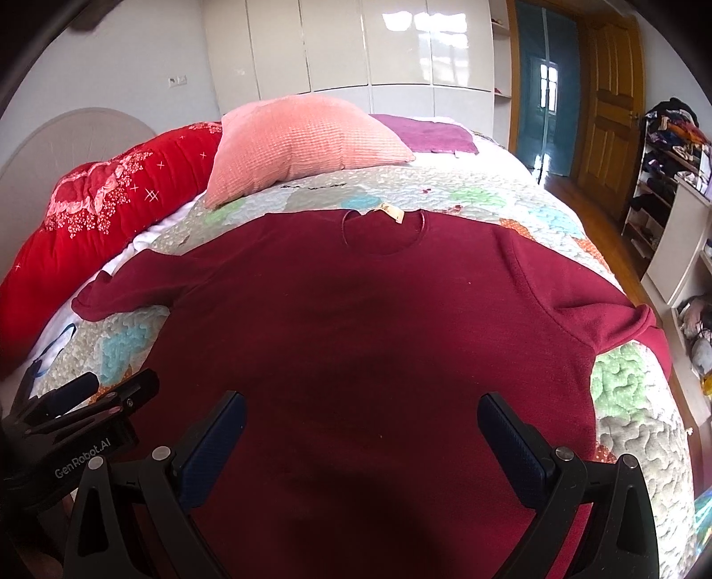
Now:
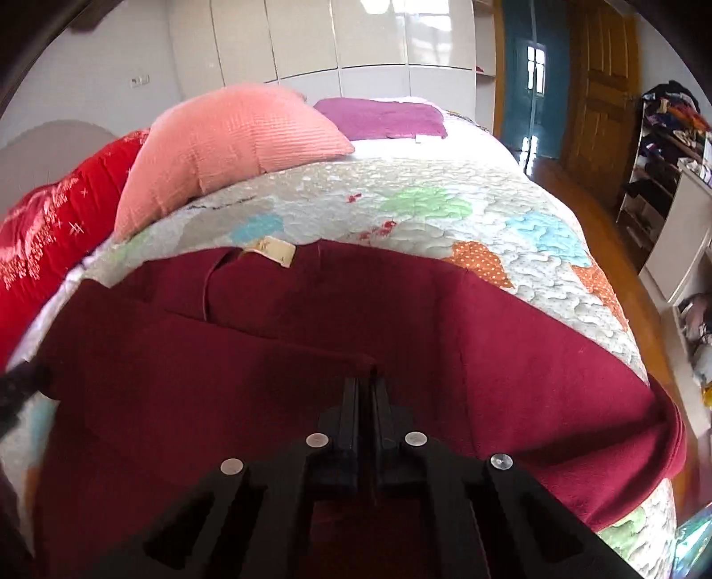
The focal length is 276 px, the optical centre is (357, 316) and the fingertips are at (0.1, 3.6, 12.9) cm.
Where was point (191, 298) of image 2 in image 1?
[332, 235]
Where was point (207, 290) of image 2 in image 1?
[344, 231]
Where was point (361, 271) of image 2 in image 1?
[451, 227]
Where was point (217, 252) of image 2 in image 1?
[340, 211]
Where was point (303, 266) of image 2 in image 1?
[411, 223]
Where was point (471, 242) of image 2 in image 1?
[509, 219]
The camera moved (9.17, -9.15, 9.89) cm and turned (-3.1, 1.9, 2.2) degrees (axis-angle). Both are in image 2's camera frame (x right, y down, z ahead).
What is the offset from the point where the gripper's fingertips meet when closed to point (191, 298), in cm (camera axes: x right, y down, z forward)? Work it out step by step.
Same point in image 1: (332, 235)
Lens distortion: too large to triangulate
Depth ≈ 19.1 cm
Right of the camera ≈ -13.2 cm
Down from the camera ≈ -1.5 cm
Offset = (right, down, depth) - fingertips = (-13.2, -1.5, 19.1) - (0.1, 3.6, 12.9) = (-13.3, -5.1, 6.2) cm
Between the fingers? no
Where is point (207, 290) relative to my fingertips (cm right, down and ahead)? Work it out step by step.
Same point in image 1: (344, 231)
Lens distortion: too large to triangulate
Depth ≈ 19.6 cm
Right of the camera ≈ -12.0 cm
Down from the camera ≈ -2.1 cm
Offset = (right, down, depth) - fingertips = (-12.0, -2.1, 19.6) - (0.1, 3.6, 12.9) = (-12.1, -5.7, 6.7) cm
Between the fingers? no
